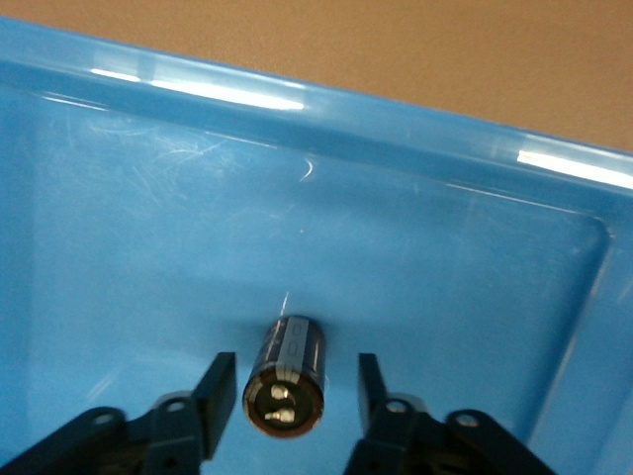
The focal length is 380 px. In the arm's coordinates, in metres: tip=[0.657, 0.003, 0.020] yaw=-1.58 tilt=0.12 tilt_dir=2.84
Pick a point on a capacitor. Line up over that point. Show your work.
Capacitor: pixel (287, 371)
Going straight down, the gripper lands at: (295, 386)
Gap right in the image ≈ 0.001 m
Gap up in the image ≈ 0.022 m
Image right, in the arm's axes = (cos(yaw), sin(yaw)) = (cos(-1.58), sin(-1.58)) = (-0.009, -1.000)
Image up, in the arm's axes = (-sin(yaw), cos(yaw)) = (1.000, -0.009)
Move = gap right · image right + gap up · image up = 0.001 · (-0.009, -1.000) + 0.022 · (1.000, -0.009) = (0.022, -0.001) m
Goal = tip + move = (0.657, 0.003) + (0.022, -0.001) = (0.679, 0.002) m
Distance to move = √(0.022² + (-0.001)²) = 0.022 m
Already lined up (within 0.02 m)? 0.022 ≥ 0.02, so no
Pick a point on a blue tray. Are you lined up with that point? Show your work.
Blue tray: pixel (475, 189)
Going straight down, the gripper lands at: (295, 386)
Gap right in the image ≈ 0.078 m
Gap up in the image ≈ 0.082 m
Image right, in the arm's axes = (cos(yaw), sin(yaw)) = (cos(-1.58), sin(-1.58)) = (-0.009, -1.000)
Image up, in the arm's axes = (-sin(yaw), cos(yaw)) = (1.000, -0.009)
Move = gap right · image right + gap up · image up = 0.078 · (-0.009, -1.000) + 0.082 · (1.000, -0.009) = (0.081, -0.079) m
Goal = tip + move = (0.657, 0.003) + (0.081, -0.079) = (0.738, -0.076) m
Distance to move = √(0.081² + (-0.079)²) = 0.113 m
Lined up (within 0.02 m)? 0.113 ≥ 0.02, so no
